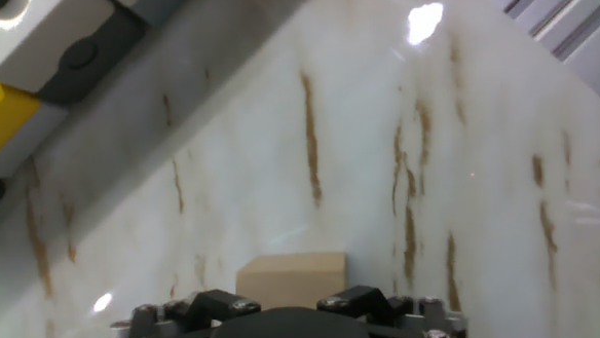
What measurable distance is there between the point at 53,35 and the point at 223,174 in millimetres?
127

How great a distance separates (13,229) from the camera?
32.7 centimetres

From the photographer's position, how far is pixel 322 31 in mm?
308

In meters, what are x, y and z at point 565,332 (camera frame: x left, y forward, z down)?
(-0.160, 0.284, 0.099)

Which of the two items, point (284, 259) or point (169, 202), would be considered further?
point (169, 202)

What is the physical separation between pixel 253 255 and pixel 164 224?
64 mm

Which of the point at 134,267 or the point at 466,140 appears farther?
the point at 134,267

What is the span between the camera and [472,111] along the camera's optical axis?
0.295 meters

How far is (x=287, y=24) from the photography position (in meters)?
0.311

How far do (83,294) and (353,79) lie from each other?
0.234 meters

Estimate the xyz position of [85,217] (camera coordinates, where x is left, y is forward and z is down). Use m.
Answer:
(0.148, 0.321, 0.033)

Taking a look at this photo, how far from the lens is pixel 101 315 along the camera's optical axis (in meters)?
0.317

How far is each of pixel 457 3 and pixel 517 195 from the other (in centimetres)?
12.7

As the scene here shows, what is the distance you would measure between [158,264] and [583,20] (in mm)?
316

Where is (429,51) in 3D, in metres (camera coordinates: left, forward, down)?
(-0.084, 0.299, -0.075)

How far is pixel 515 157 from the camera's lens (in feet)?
0.953

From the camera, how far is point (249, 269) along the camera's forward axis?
10.03 inches

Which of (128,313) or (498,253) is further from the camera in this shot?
(128,313)

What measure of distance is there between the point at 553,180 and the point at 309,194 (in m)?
0.150

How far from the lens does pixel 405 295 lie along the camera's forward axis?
0.295 meters

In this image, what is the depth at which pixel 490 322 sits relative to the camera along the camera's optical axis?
0.289 meters
